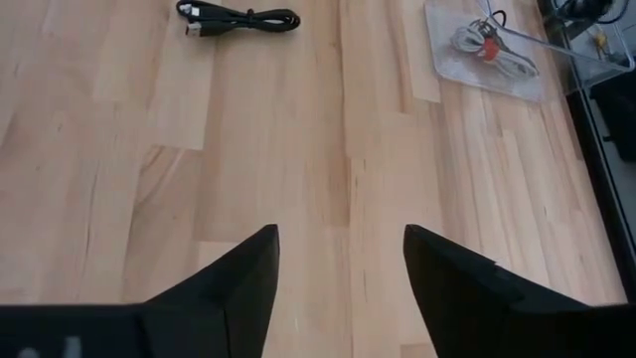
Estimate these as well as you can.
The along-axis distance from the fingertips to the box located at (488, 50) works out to 0.376 m.
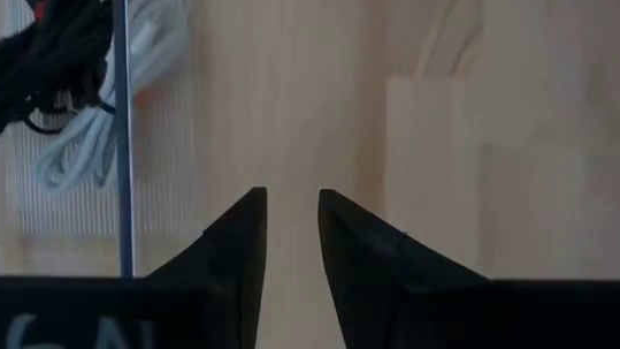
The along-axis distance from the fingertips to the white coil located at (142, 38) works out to 0.130 m.
